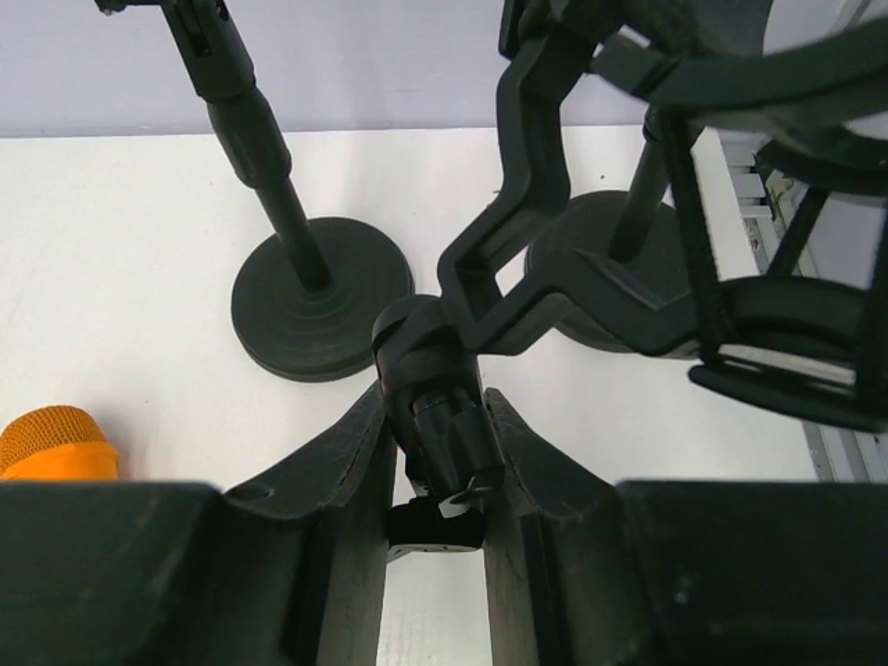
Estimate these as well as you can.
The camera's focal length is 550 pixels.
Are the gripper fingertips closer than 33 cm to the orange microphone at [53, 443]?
yes

